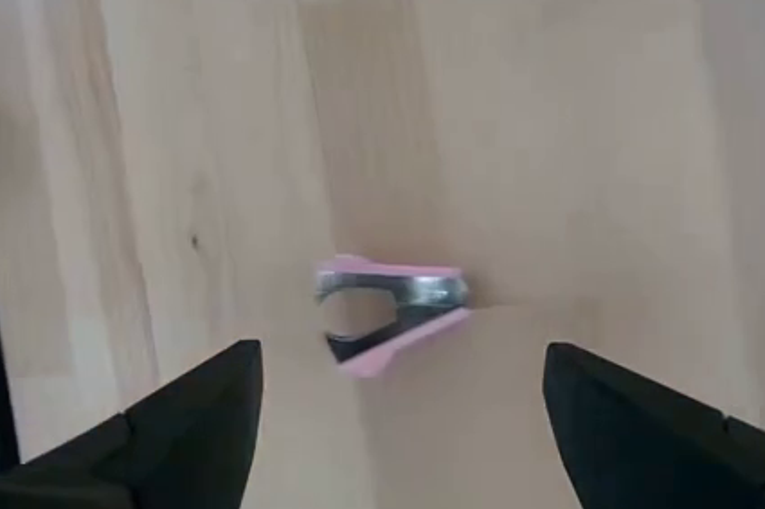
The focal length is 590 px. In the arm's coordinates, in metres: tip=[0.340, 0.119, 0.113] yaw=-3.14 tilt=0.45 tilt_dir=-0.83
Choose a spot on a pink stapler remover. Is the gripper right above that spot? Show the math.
Pink stapler remover: pixel (425, 288)
Going straight down, the gripper lands at: (482, 305)
Offset right in the picture ≈ -0.021 m
Offset up in the picture ≈ 0.007 m
Picture right, in the arm's axes = (cos(yaw), sin(yaw)) = (cos(-3.14), sin(-3.14)) = (-1.000, -0.002)
Picture up, in the arm's axes = (-sin(yaw), cos(yaw)) = (0.002, -1.000)
Move = offset right × picture right + offset up × picture up = -0.021 × (-1.000, -0.002) + 0.007 × (0.002, -1.000) = (0.021, -0.007) m
Target = tip + move = (0.340, 0.119) + (0.021, -0.007) = (0.361, 0.112) m
Distance to move = √(0.021² + (-0.007)²) = 0.022 m
Lined up (within 0.02 m)? 0.022 ≥ 0.02, so no
